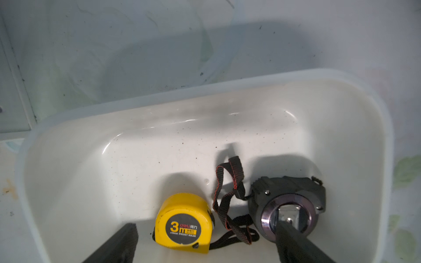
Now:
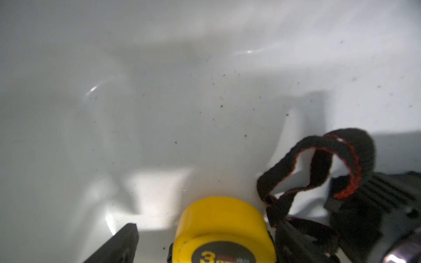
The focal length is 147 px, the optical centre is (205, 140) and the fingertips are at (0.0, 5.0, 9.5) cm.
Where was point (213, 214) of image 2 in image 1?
[178, 201]
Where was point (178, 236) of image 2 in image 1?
[158, 215]
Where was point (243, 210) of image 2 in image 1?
[194, 198]
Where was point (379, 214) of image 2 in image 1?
[255, 195]
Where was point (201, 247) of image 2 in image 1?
[170, 218]
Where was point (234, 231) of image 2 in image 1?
[187, 207]
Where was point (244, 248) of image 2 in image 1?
[194, 218]
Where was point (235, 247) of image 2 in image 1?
[189, 217]
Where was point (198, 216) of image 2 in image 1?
[169, 201]
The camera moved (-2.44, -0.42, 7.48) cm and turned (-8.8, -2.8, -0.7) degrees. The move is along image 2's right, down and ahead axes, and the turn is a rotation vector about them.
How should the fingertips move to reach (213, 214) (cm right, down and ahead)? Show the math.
Same point in image 1: (178, 201)
Lens distortion: small
Without the rotation = (178, 201) rotated by (8.8, 2.8, 0.7) degrees = (186, 175)
Parallax in y = 175 - 214 = -39 px
Pixels from centre = 175 - 140 = 35 px
Depth = (focal length * move down - pixels from centre * move ahead) / parallax = (147 * (-0.42) - 35 * 7.48) / (-39) = (-61.74 - 261.8) / (-39) = -323.54 / (-39) = 8.3 cm
Right of the camera: about 0.5 cm
Down from the camera: about 3.9 cm
Offset = (right, down, depth) - fingertips = (0.5, 3.9, 8.3) - (0.0, 5.0, 9.5) = (0.5, -1.1, -1.2) cm
Is that point where the fingertips would close? maybe
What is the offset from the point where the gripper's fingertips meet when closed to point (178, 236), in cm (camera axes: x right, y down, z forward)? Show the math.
Same point in image 1: (158, 215)
Lens distortion: small
Without the rotation = (158, 215) rotated by (8.8, 2.8, 0.7) degrees = (168, 187)
Parallax in y = 187 - 236 = -49 px
Pixels from centre = 187 - 140 = 47 px
Depth = (focal length * move down - pixels from centre * move ahead) / parallax = (147 * (-0.42) - 47 * 7.48) / (-49) = (-61.74 - 351.56) / (-49) = -413.3 / (-49) = 8.4 cm
Right of the camera: about -1.6 cm
Down from the camera: about 5.1 cm
Offset = (right, down, depth) - fingertips = (-1.6, 5.1, 8.4) - (0.0, 5.0, 9.5) = (-1.6, 0.1, -1.1) cm
Is that point where the fingertips would close? yes
